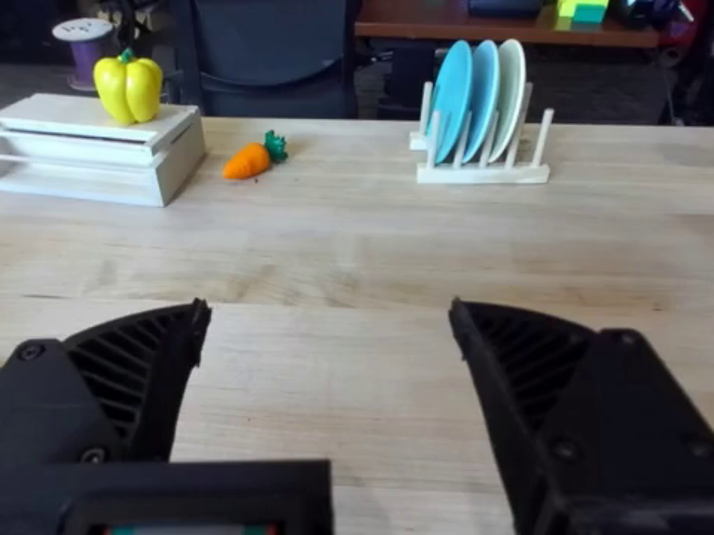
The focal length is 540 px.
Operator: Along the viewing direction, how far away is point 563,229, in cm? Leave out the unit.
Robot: 48.2
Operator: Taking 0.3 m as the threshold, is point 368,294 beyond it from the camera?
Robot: Yes
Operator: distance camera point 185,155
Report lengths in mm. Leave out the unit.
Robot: 522
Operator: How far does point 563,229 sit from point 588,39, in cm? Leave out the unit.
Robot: 101.5
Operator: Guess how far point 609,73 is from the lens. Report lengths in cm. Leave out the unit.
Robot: 285.7
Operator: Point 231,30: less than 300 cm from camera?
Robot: Yes
